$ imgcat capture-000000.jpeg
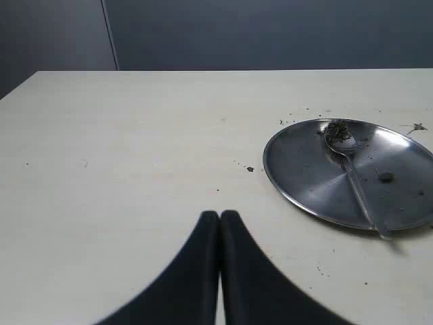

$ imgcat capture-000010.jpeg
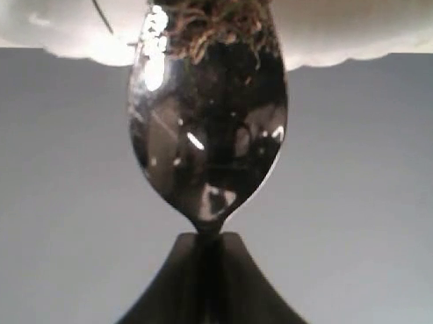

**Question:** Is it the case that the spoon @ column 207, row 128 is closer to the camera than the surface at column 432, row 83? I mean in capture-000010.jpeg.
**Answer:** yes

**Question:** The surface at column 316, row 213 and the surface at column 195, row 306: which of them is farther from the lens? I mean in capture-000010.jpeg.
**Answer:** the surface at column 316, row 213

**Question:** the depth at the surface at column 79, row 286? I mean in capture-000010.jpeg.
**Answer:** 652 mm

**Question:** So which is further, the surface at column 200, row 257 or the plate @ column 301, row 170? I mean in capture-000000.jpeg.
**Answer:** the plate @ column 301, row 170

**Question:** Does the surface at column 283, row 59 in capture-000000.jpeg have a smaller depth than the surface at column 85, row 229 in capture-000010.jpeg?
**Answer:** no

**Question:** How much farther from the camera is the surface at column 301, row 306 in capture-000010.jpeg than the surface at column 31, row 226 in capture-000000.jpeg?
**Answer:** 305 mm

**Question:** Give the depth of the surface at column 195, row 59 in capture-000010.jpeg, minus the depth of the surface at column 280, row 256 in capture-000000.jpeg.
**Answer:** -204 mm

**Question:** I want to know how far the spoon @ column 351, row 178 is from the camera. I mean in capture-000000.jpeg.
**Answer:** 383 mm

